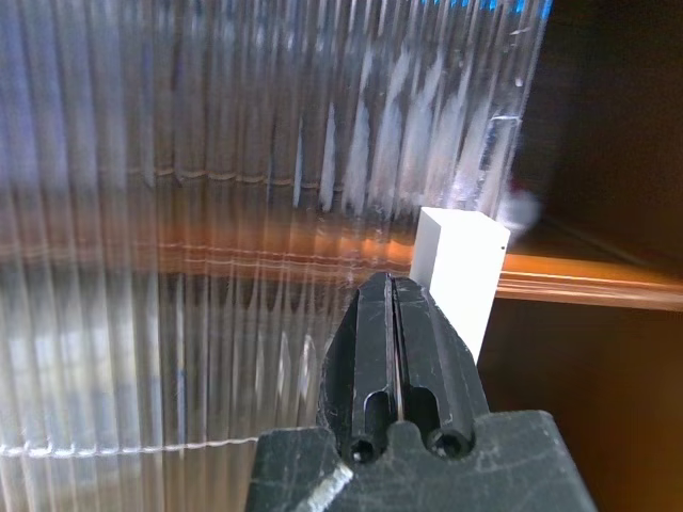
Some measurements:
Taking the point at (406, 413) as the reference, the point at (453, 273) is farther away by 2.2 cm.
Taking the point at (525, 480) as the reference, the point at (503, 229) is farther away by 5.4 cm.
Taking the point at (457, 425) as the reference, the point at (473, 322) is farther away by 4.4 cm.
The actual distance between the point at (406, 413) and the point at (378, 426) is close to 0.7 cm.
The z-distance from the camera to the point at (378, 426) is 7.1 cm.
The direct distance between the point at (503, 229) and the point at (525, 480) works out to 6.9 cm.
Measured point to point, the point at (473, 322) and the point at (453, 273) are 2.2 cm apart.
